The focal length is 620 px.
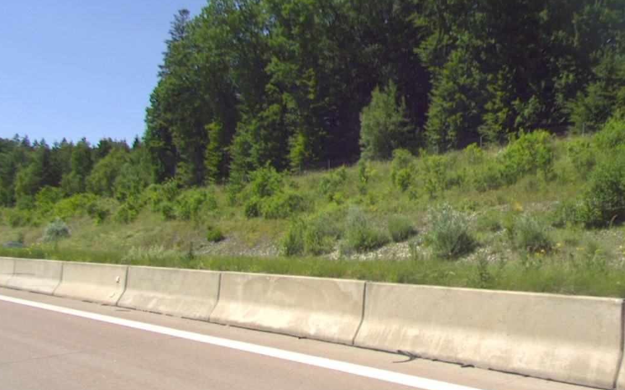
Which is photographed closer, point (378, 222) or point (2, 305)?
point (2, 305)

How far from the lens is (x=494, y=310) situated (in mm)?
6448

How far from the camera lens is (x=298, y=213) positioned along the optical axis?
5402cm

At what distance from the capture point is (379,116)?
228 ft

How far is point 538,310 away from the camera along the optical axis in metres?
6.02

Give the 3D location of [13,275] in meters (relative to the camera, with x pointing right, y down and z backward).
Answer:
(-8.15, 2.20, -18.55)

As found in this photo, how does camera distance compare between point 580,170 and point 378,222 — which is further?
point 378,222

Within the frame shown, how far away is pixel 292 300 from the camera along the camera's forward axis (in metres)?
9.13

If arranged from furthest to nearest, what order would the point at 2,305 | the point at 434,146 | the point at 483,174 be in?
1. the point at 434,146
2. the point at 483,174
3. the point at 2,305

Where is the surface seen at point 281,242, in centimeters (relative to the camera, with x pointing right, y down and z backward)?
(-237, 382, -5114)

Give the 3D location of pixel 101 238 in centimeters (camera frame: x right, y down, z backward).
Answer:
(-2437, 507, -7730)

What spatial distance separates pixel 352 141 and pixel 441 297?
233 ft

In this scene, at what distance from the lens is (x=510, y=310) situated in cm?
630

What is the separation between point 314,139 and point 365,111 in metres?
8.22

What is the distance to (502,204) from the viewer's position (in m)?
41.0

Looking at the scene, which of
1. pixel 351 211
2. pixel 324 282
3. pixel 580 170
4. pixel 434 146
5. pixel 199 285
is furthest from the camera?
pixel 434 146

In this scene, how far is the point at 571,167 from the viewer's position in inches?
1649

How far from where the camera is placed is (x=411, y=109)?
7762 centimetres

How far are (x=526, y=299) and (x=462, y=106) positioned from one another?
60.9 m

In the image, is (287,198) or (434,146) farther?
(434,146)

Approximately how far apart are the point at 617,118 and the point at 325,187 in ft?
87.0

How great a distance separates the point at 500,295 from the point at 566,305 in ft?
2.60

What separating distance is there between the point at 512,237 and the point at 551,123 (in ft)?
97.3
